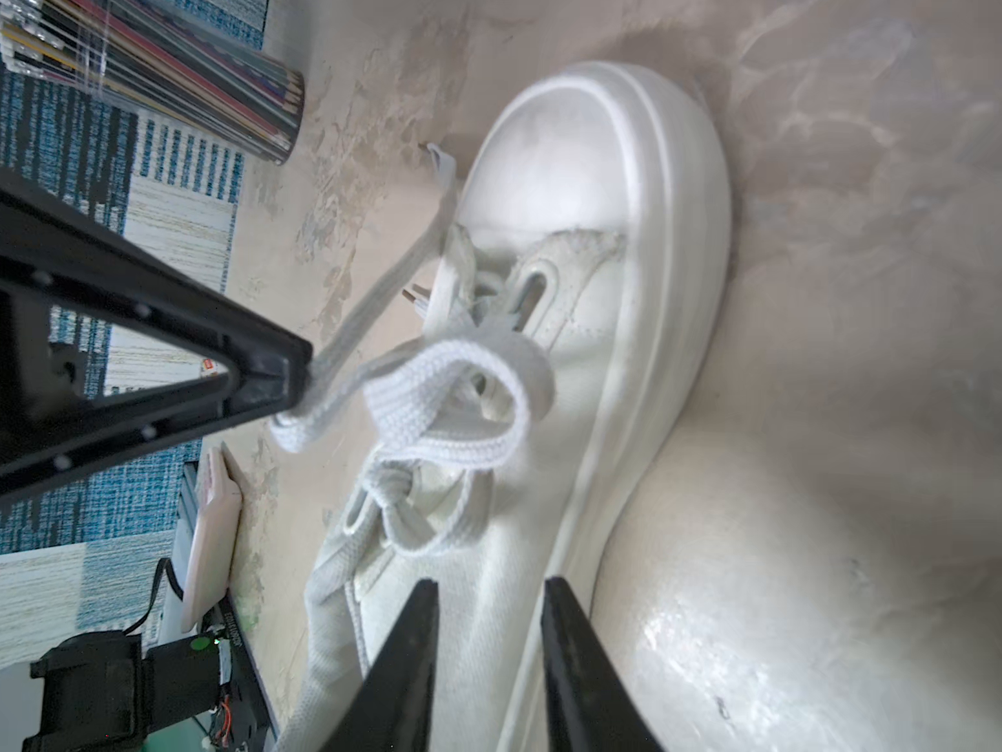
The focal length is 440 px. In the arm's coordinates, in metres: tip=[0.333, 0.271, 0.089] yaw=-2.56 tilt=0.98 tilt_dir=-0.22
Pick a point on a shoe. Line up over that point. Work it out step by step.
Shoe: pixel (551, 297)
Going straight down, the gripper lands at: (642, 549)
Gap right in the picture ≈ 0.006 m (measured in the arm's xy plane; from this camera angle, the point appears left of the landing spot)
Gap up in the picture ≈ 0.068 m
Picture right, in the arm's axes = (cos(yaw), sin(yaw)) = (cos(-2.56), sin(-2.56)) = (-0.836, -0.549)
Picture up, in the arm's axes = (-sin(yaw), cos(yaw)) = (0.549, -0.836)
Move = gap right · picture right + gap up · picture up = 0.006 · (-0.836, -0.549) + 0.068 · (0.549, -0.836) = (0.032, -0.060) m
New position = tip + move = (0.333, 0.271) + (0.032, -0.060) = (0.365, 0.211) m
Distance to move = √(0.032² + (-0.060)²) = 0.068 m
Lined up before moving (within 0.02 m)? 0.068 ≥ 0.02, so no
